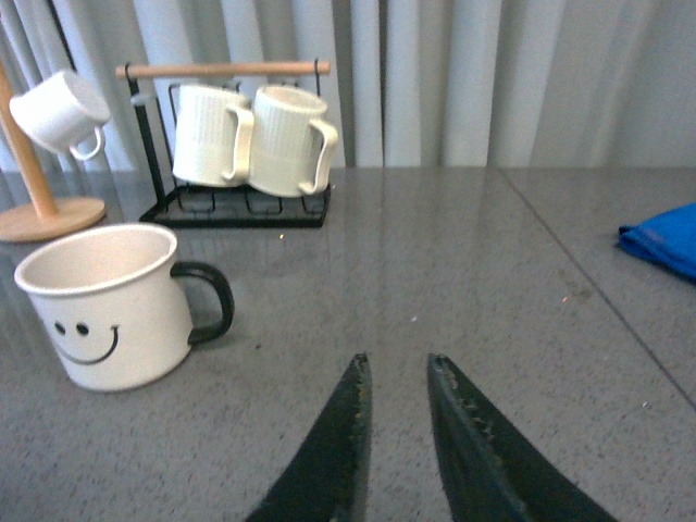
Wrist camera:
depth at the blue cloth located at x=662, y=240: 40.1 centimetres.
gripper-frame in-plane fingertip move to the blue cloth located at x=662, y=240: Right 28.5 centimetres, down 11.1 centimetres.
